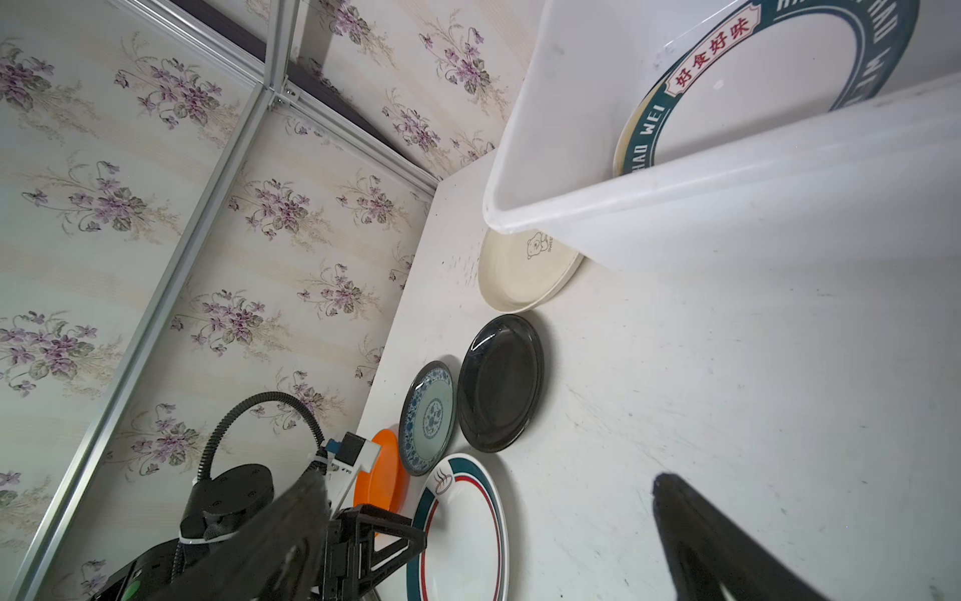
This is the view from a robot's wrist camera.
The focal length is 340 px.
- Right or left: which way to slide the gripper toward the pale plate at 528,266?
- right
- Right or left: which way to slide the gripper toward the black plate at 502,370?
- right
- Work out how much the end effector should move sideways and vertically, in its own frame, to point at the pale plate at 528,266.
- 6.2cm to the right, 7.8cm down
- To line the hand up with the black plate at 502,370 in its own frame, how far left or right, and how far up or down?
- 2.4cm to the right, 17.5cm down
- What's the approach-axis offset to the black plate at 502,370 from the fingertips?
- 27.2cm
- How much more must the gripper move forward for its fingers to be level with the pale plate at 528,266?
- 35.3cm
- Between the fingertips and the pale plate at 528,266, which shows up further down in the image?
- the fingertips
